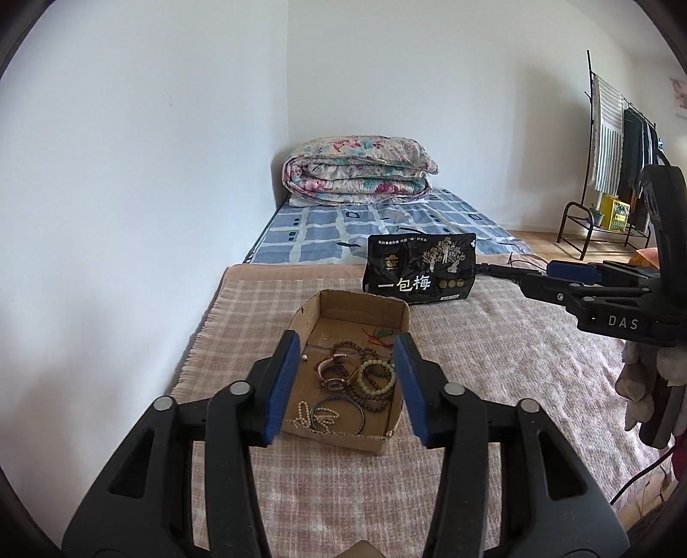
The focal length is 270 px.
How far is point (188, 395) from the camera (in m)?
0.32
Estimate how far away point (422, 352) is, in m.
0.42
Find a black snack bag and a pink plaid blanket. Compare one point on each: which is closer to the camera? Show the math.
Black snack bag: at (421, 268), depth ≈ 51.5 cm
Pink plaid blanket: at (494, 344), depth ≈ 42.3 cm
Comparison: 42.3 < 51.5
Closer: pink plaid blanket
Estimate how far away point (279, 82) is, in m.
1.12
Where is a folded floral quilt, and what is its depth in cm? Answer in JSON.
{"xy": [359, 170], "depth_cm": 118.3}
